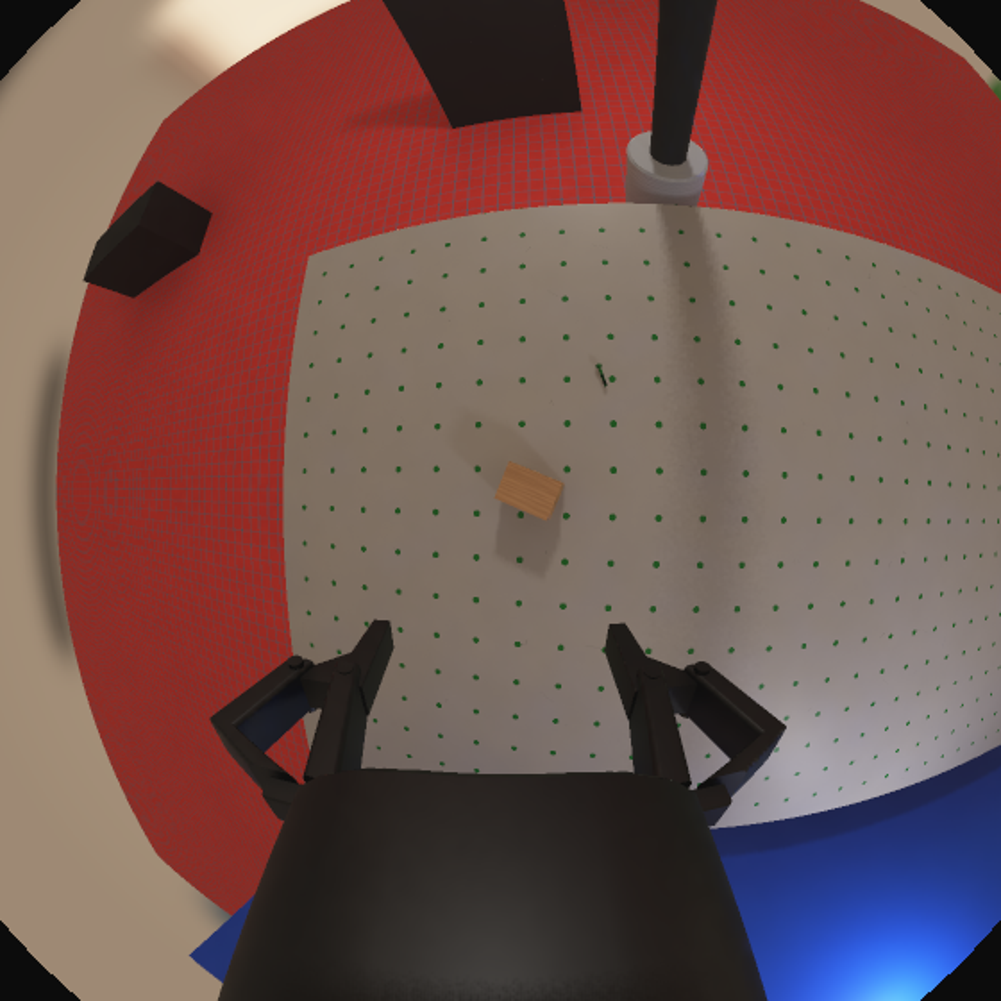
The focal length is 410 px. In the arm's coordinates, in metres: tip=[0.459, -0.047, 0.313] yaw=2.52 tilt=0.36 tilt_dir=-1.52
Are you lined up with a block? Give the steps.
Block: pixel (529, 490)
Where the gripper would land: (562, 545)
Error right in the picture ≈ -0.025 m
Error up in the picture ≈ 0.047 m
Picture right, in the arm's axes = (cos(yaw), sin(yaw)) = (cos(2.52), sin(2.52)) = (-0.813, 0.582)
Picture up, in the arm's axes = (-sin(yaw), cos(yaw)) = (-0.582, -0.813)
Move = error right × picture right + error up × picture up = -0.025 × (-0.813, 0.582) + 0.047 × (-0.582, -0.813) = (-0.007, -0.053) m
Goal = tip + move = (0.459, -0.047) + (-0.007, -0.053) = (0.452, -0.100) m
Length of the move = √((-0.007)² + (-0.053)²) = 0.053 m
Lined up (within 0.02 m)? 0.053 ≥ 0.02, so no
